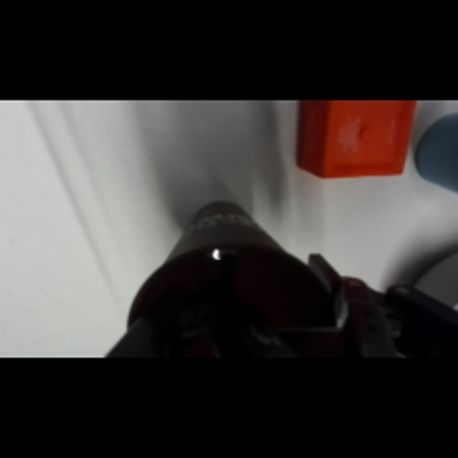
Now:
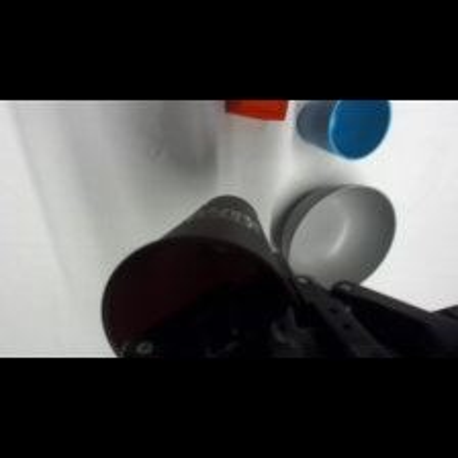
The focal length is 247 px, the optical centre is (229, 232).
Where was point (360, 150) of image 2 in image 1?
out of view
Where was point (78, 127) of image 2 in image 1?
[115, 225]
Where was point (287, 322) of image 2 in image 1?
on the gripper
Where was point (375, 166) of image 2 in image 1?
out of view
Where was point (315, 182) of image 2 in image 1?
[451, 238]
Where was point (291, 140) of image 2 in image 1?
[403, 185]
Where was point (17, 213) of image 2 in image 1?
[69, 323]
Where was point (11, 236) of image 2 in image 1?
[67, 345]
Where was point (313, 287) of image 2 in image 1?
on the gripper
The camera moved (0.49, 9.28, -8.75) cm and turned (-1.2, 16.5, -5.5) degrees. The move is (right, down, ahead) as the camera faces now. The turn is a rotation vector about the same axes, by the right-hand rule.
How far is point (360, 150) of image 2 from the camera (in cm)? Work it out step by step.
In image 1: out of view, so can't triangulate
Depth ~ 29.8 cm
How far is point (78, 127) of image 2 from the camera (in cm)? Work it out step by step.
In image 1: (115, 225)
Lens distortion: small
Without the rotation = (115, 225) rotated by (1.2, -16.5, 5.5) degrees = (14, 201)
Parallax in y = 201 - 127 = 74 px
Pixels from centre = 201 - 232 = -31 px
Depth = (focal length * move down - pixels from centre * move ahead) / parallax = (247 * 9.28 - (-31) * (-8.75)) / 74 = (2292.16 - 271.25) / 74 = 2020.91 / 74 = 27.3 cm
